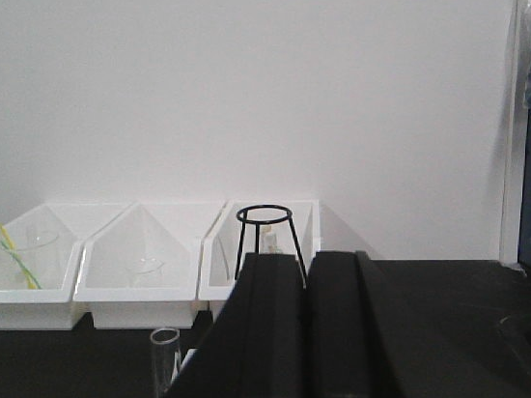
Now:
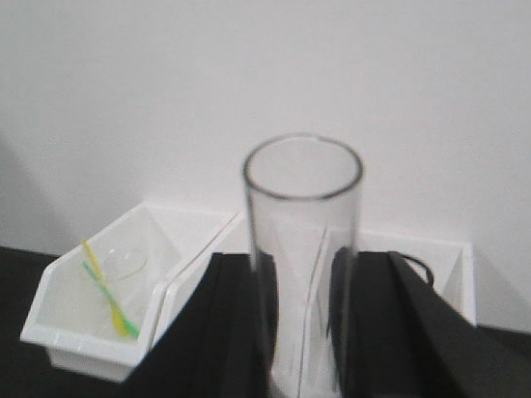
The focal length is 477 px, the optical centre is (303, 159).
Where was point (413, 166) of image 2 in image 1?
[272, 146]
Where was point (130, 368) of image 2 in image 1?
[53, 314]
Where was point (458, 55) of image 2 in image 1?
[294, 63]
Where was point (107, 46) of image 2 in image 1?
[11, 66]
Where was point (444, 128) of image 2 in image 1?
[291, 116]
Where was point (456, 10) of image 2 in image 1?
[290, 32]
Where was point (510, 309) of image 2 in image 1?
[350, 247]
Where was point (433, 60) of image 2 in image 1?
[278, 67]
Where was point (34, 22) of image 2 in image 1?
out of view
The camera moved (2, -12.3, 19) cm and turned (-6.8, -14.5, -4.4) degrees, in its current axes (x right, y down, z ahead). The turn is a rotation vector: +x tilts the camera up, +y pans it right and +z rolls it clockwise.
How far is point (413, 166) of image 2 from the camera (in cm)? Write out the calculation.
Match in image 1: (272, 146)
Lens distortion: small
With the camera's turn undone = (272, 146) rotated by (6.8, 14.5, 4.4) degrees = (398, 90)
Parallax in y = 90 − 166 = -76 px
Pixels from centre = 90 − 159 = -69 px
Depth = (focal length × move down − pixels from centre × move ahead) ÷ parallax = (477 × (-12.3) − (-69) × 19) ÷ (-76) = (-5867.1 − (-1311)) ÷ (-76) = -4556.1 ÷ (-76) = 59.9 cm
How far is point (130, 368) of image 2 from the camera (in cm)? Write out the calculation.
Match in image 1: (53, 314)
Lens distortion: small
With the camera's turn undone = (53, 314) rotated by (6.8, 14.5, 4.4) degrees = (188, 229)
Parallax in y = 229 − 368 = -139 px
Pixels from centre = 229 − 159 = 70 px
Depth = (focal length × move down − pixels from centre × move ahead) ÷ parallax = (477 × (-12.3) − 70 × 19) ÷ (-139) = (-5867.1 − 1330) ÷ (-139) = -7197.1 ÷ (-139) = 51.8 cm
